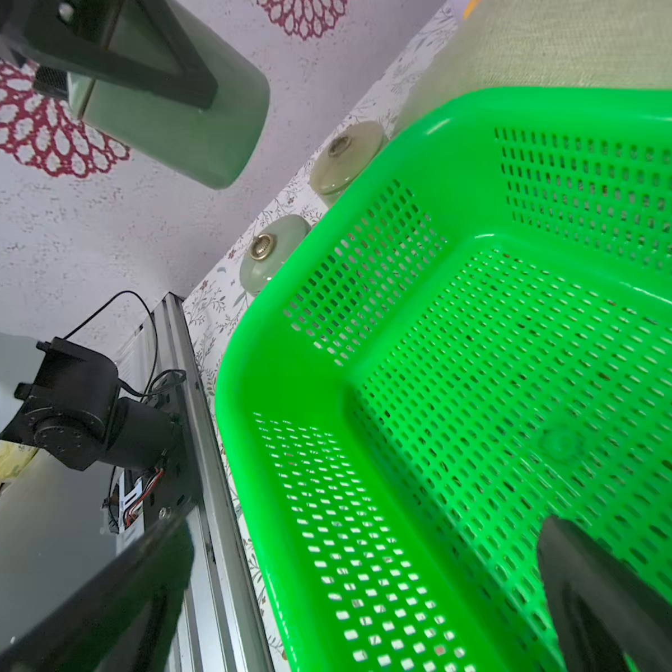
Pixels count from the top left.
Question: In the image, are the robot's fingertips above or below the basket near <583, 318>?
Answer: below

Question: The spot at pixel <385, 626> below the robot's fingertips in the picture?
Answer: yes

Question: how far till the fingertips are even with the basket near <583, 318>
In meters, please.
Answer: 0.154 m

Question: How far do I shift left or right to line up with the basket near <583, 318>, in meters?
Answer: right 0.137 m

